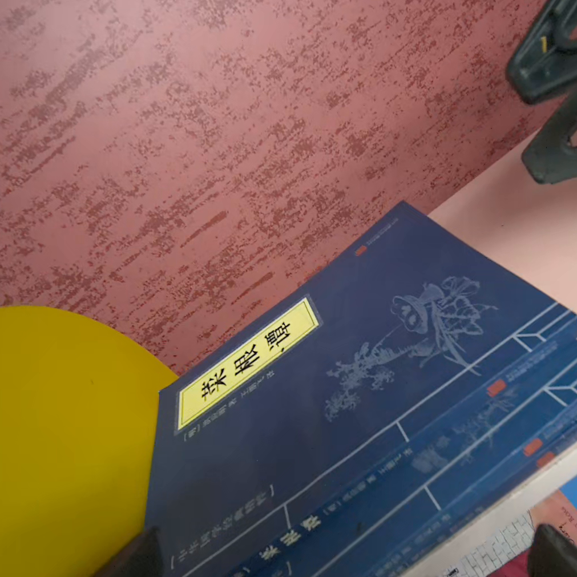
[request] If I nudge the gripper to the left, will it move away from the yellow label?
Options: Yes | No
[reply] No
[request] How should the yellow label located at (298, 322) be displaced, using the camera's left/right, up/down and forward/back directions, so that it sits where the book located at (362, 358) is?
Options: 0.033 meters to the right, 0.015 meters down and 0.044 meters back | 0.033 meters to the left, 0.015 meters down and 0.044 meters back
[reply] 0.033 meters to the right, 0.015 meters down and 0.044 meters back
